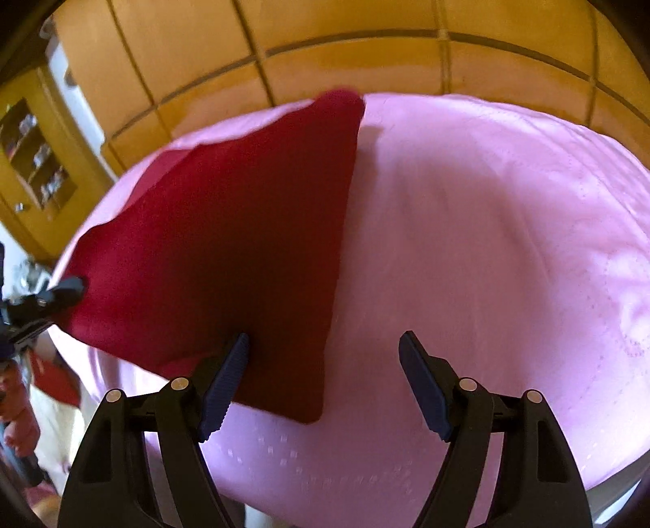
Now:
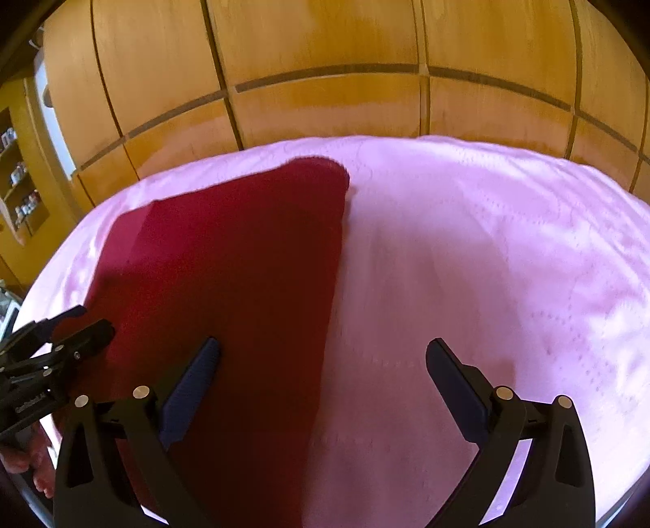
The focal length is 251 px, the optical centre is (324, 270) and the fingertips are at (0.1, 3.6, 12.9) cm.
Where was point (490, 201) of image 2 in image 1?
[501, 149]
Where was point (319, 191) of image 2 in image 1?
[341, 126]
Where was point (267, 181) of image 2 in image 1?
[297, 121]
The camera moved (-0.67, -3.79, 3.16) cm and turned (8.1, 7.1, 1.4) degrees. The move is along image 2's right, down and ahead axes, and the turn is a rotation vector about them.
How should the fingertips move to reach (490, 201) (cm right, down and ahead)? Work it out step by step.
In image 1: (501, 149)
Lens distortion: too large to triangulate
Depth: about 23.0 cm
Right of the camera: about 18.7 cm
Down from the camera: about -7.7 cm
Offset = (right, down, depth) - fingertips = (18.7, -7.7, 23.0) - (0.1, 3.6, 12.9) = (18.6, -11.3, 10.1) cm
Between the fingers? no
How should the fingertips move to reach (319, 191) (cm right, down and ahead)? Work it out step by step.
In image 1: (341, 126)
Lens distortion: too large to triangulate
Depth: about 18.9 cm
Right of the camera: about -0.4 cm
Down from the camera: about -6.1 cm
Offset = (right, down, depth) - fingertips = (-0.4, -6.1, 18.9) - (0.1, 3.6, 12.9) = (-0.5, -9.7, 6.0) cm
Between the fingers? no
